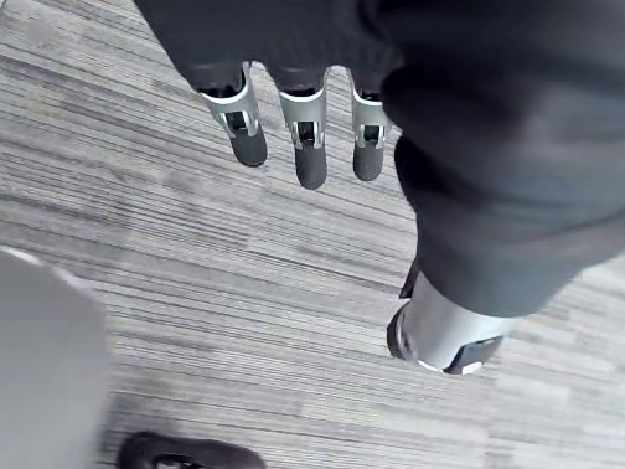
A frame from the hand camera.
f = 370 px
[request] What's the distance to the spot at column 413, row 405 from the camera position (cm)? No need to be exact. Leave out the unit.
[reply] 56
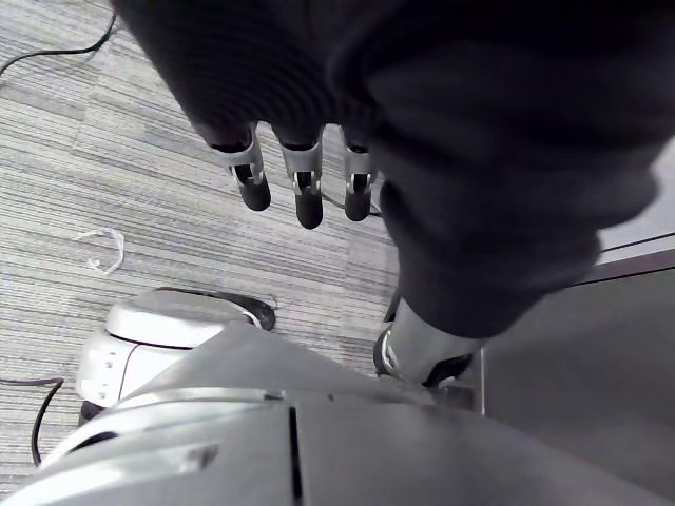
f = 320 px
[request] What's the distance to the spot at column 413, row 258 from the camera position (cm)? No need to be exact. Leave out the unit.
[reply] 6
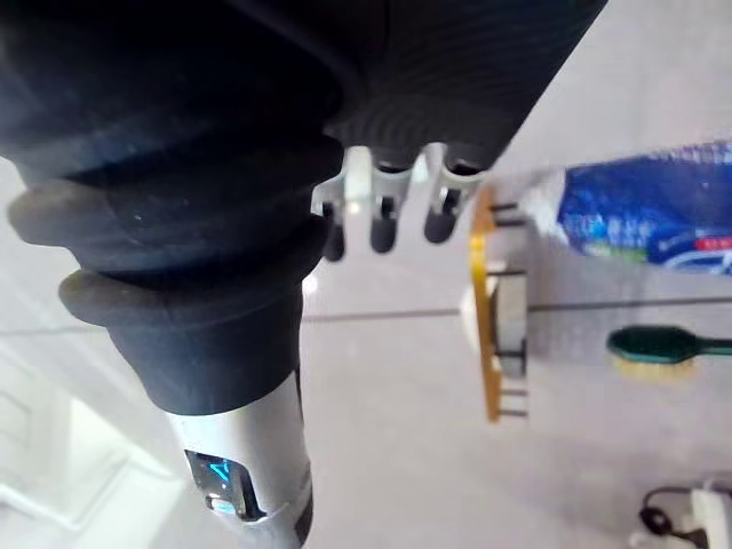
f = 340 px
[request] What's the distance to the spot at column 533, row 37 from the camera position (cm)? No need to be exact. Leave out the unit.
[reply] 7
